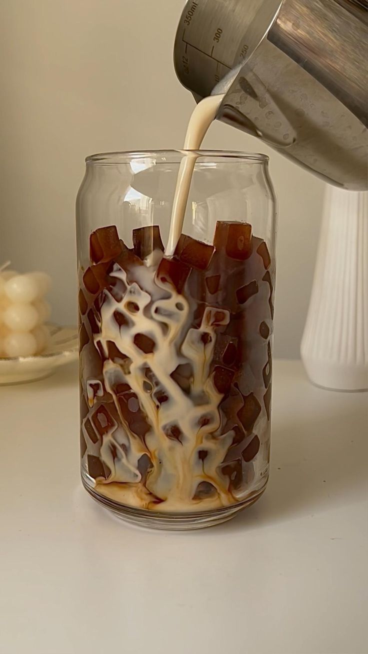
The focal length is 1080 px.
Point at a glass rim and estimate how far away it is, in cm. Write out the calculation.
Position in the image: (171, 153)
Edge pixels: (86, 157), (267, 155)
Size in the image = sqrt((267 - 86)^2 + (157 - 155)^2) = 181 px
True size ≈ 6.8 cm
Distance = focal length * true size / size in the image = 1080 * 6.8 / 181 = 40.6 cm
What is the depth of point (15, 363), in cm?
59.0
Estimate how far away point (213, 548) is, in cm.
40.4
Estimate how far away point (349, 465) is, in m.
0.485
